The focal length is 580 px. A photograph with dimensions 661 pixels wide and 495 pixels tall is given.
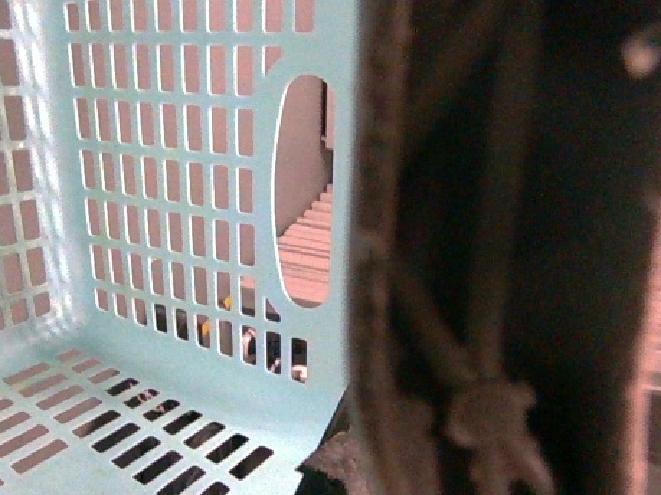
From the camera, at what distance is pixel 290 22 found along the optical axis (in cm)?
24.0

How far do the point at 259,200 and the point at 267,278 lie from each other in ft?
0.124

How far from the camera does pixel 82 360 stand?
1.114 ft

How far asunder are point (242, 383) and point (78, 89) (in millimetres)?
176

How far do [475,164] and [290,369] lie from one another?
213 mm

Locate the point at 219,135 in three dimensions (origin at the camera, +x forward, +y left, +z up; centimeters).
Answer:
(28.7, 5.5, 5.5)

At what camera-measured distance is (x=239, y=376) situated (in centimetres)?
30.0

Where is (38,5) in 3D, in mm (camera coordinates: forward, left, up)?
(293, 147, 122)

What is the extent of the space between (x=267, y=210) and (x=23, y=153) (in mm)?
150

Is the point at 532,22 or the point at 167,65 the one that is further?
the point at 167,65

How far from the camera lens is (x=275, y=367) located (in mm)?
292

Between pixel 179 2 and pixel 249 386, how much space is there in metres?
0.187

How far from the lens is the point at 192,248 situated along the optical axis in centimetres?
29.7

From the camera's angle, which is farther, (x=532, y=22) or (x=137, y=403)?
(x=137, y=403)

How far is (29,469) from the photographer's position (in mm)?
255

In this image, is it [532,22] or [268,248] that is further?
[268,248]

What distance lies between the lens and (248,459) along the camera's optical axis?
27.0 cm

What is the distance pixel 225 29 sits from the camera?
0.255 m

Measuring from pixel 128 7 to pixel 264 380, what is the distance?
193mm

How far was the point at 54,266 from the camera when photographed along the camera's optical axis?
0.338 meters

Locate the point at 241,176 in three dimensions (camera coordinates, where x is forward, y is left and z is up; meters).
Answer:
(0.271, 0.042, 0.033)
